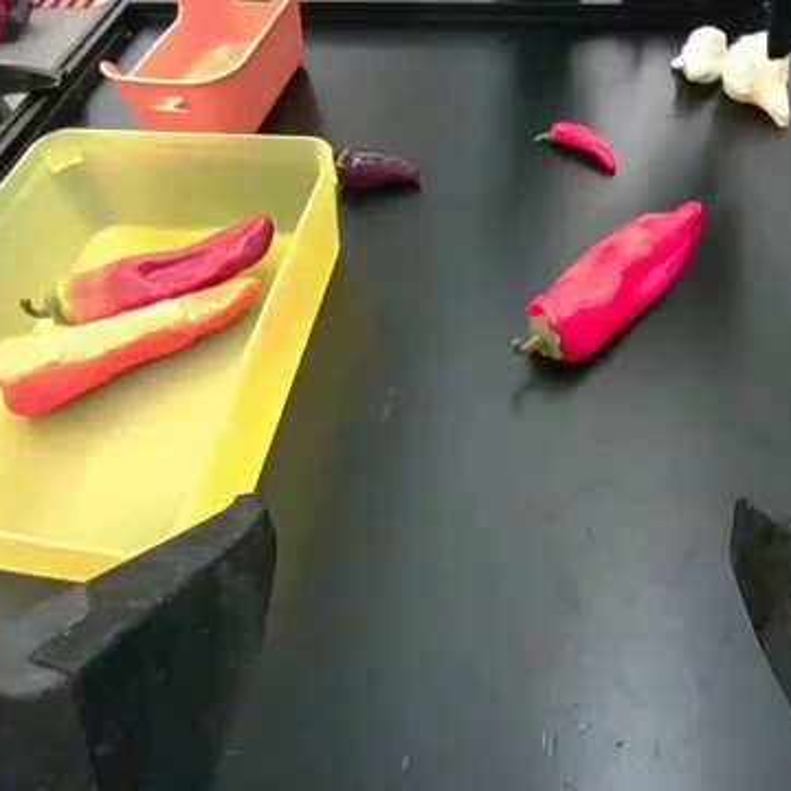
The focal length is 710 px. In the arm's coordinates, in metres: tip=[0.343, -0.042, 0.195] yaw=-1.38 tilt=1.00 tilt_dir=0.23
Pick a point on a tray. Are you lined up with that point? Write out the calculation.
Tray: pixel (45, 495)
Going straight down, the gripper lands at: (498, 774)
Error right in the picture: about -0.221 m
Error up in the picture: about 0.126 m
Picture right, in the arm's axes = (cos(yaw), sin(yaw)) = (cos(-1.38), sin(-1.38)) = (0.190, -0.982)
Picture up, in the arm's axes = (-sin(yaw), cos(yaw)) = (0.982, 0.190)
Move = error right * picture right + error up * picture up = -0.221 * (0.190, -0.982) + 0.126 * (0.982, 0.190) = (0.082, 0.241) m
Goal = tip + move = (0.343, -0.042) + (0.082, 0.241) = (0.425, 0.199) m
Distance to move = sqrt(0.082^2 + 0.241^2) = 0.255 m
Lined up (within 0.02 m)? 0.255 >= 0.02, so no
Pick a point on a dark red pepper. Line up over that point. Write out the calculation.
Dark red pepper: pixel (625, 273)
Going straight down, the gripper lands at: (498, 774)
Error right in the picture: about 0.076 m
Error up in the picture: about 0.228 m
Picture right, in the arm's axes = (cos(yaw), sin(yaw)) = (cos(-1.38), sin(-1.38)) = (0.190, -0.982)
Picture up, in the arm's axes = (-sin(yaw), cos(yaw)) = (0.982, 0.190)
Move = error right * picture right + error up * picture up = 0.076 * (0.190, -0.982) + 0.228 * (0.982, 0.190) = (0.238, -0.031) m
Goal = tip + move = (0.343, -0.042) + (0.238, -0.031) = (0.581, -0.073) m
Distance to move = sqrt(0.238^2 + (-0.031)^2) = 0.240 m
Lined up already (within 0.02 m)? 0.240 >= 0.02, so no
